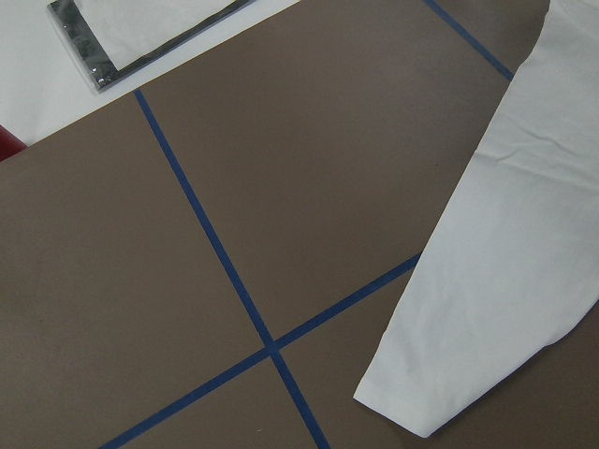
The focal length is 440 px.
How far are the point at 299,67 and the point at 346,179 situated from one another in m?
0.18

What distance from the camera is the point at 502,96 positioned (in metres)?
0.52

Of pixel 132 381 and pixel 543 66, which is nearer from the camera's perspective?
pixel 132 381

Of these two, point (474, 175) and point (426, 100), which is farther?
point (426, 100)

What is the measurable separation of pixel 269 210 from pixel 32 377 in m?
0.31

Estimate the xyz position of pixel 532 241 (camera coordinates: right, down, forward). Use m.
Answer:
(0.237, 0.015, 0.444)

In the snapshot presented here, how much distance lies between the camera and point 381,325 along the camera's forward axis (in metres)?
0.44

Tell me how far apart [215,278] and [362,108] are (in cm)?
27.1

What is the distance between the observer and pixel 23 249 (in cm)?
52.5

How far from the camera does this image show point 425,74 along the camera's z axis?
0.54 m

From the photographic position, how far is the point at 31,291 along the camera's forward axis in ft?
1.65

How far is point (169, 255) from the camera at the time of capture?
49.6cm

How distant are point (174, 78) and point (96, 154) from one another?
0.483 feet

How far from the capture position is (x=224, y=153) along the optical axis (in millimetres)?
539

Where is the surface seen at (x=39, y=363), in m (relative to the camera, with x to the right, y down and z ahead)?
(-0.281, 0.147, 0.468)

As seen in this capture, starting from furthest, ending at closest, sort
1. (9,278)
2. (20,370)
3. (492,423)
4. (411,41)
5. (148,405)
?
(411,41), (9,278), (20,370), (148,405), (492,423)

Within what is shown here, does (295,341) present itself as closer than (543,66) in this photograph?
Yes

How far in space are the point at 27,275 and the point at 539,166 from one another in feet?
1.96

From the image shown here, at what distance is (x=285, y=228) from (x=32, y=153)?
368 mm

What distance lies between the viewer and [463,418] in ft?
1.29

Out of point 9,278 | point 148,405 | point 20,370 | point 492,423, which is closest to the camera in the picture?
point 492,423

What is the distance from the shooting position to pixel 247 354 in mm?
442

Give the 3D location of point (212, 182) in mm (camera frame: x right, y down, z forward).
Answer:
(-105, -53, 525)
